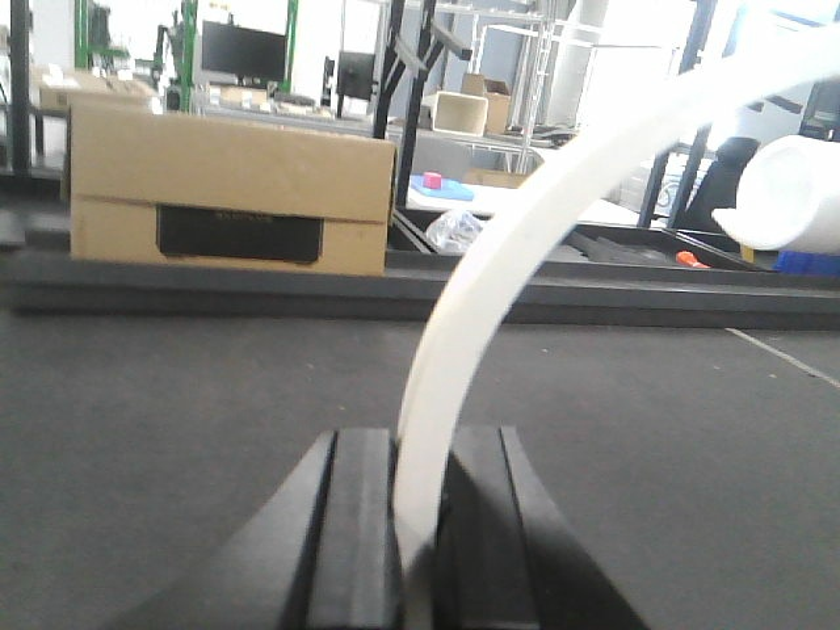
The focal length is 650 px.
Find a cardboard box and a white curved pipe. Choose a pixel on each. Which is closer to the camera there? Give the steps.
Cardboard box: at (173, 189), depth ≈ 91.7 cm
White curved pipe: at (517, 239), depth ≈ 9.1 cm
Comparison: 9.1 < 91.7
Closer to the camera: white curved pipe
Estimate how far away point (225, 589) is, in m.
0.071
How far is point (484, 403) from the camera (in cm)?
85.0
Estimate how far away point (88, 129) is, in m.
0.865
